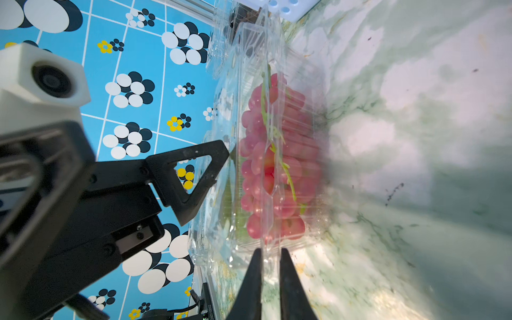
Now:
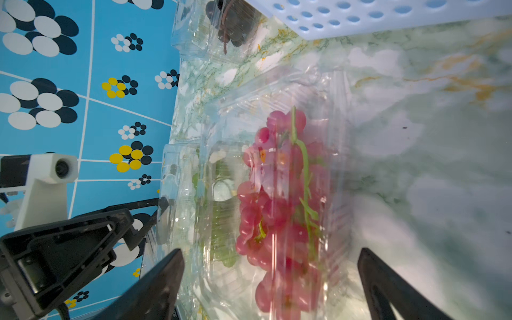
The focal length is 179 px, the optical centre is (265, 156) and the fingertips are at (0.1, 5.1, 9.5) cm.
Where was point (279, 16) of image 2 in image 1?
[263, 6]
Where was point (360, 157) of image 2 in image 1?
[340, 86]
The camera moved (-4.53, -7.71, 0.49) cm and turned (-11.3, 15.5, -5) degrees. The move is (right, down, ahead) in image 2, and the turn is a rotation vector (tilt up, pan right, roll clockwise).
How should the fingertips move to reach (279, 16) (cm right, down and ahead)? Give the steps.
In image 1: (263, 6)
Lens distortion: small
With the camera's turn undone = (263, 6) rotated by (11.3, -15.5, 5) degrees = (226, -76)
Shift in y = -76 - 16 = -92 px
Pixels from centre = -76 - 156 = -232 px
Depth = (focal length * move down - pixels from centre * move ahead) / shift = (179 * (-7.71) - (-232) * 0.49) / (-92) = (-1380.09 - (-113.68)) / (-92) = -1266.41 / (-92) = 13.8 cm
Right of the camera ~ 1.0 cm
Down from the camera ~ -10.1 cm
Offset = (right, down, depth) - fingertips = (1.0, -10.1, 13.8) - (0.1, 5.1, 9.5) = (0.9, -15.2, 4.3) cm
Between the fingers? no
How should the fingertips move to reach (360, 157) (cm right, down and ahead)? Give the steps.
In image 1: (340, 86)
Lens distortion: small
With the camera's turn undone = (340, 86) rotated by (11.3, -15.5, 5) degrees = (299, 54)
Shift in y = 54 - 157 = -103 px
Pixels from centre = 54 - 156 = -102 px
Depth = (focal length * move down - pixels from centre * move ahead) / shift = (179 * (-7.71) - (-102) * 0.49) / (-103) = (-1380.09 - (-49.98)) / (-103) = -1330.11 / (-103) = 12.9 cm
Right of the camera = (x - centre x) * depth / focal length = (360 - 265) * 12.9 / 179 = 6.8 cm
Down from the camera = (y - centre y) * depth / focal length = (157 - 156) * 12.9 / 179 = 0.1 cm
Offset = (right, down, depth) - fingertips = (6.8, 0.1, 12.9) - (0.1, 5.1, 9.5) = (6.7, -5.0, 3.4) cm
Between the fingers? no
